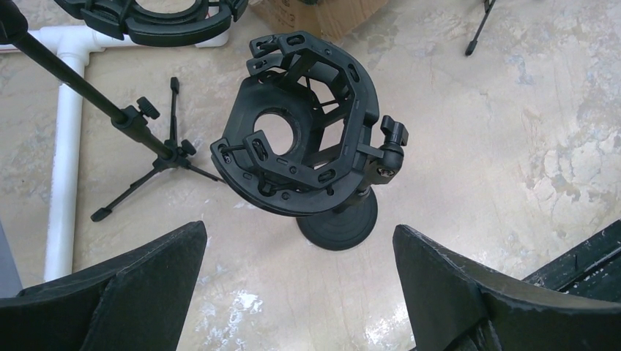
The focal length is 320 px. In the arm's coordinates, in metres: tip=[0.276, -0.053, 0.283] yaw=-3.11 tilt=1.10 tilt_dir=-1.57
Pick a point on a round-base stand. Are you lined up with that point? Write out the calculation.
Round-base stand: at (335, 230)
Going straight down, the gripper lands at: (296, 248)
Offset right in the picture ≈ 0.051 m
Offset up in the picture ≈ 0.023 m
Picture right, in the arm's axes = (cos(yaw), sin(yaw)) = (cos(-3.11), sin(-3.11)) = (-1.000, -0.032)
Picture up, in the arm's axes = (-sin(yaw), cos(yaw)) = (0.032, -1.000)
Move = offset right × picture right + offset up × picture up = 0.051 × (-1.000, -0.032) + 0.023 × (0.032, -1.000) = (-0.050, -0.025) m
Goal = tip + move = (0.276, -0.053) + (-0.050, -0.025) = (0.226, -0.078) m
Distance to move = √((-0.050)² + (-0.025)²) = 0.056 m
Lined up (within 0.02 m)? 0.056 ≥ 0.02, so no
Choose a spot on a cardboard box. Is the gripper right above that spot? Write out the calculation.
Cardboard box: at (326, 17)
Going straight down, the gripper lands at: (296, 248)
Offset right in the picture ≈ 0.031 m
Offset up in the picture ≈ 0.262 m
Picture right, in the arm's axes = (cos(yaw), sin(yaw)) = (cos(-3.11), sin(-3.11)) = (-1.000, -0.032)
Picture up, in the arm's axes = (-sin(yaw), cos(yaw)) = (0.032, -1.000)
Move = offset right × picture right + offset up × picture up = 0.031 × (-1.000, -0.032) + 0.262 × (0.032, -1.000) = (-0.023, -0.263) m
Goal = tip + move = (0.276, -0.053) + (-0.023, -0.263) = (0.253, -0.316) m
Distance to move = √((-0.023)² + (-0.263)²) = 0.264 m
Lined up (within 0.02 m)? 0.264 ≥ 0.02, so no
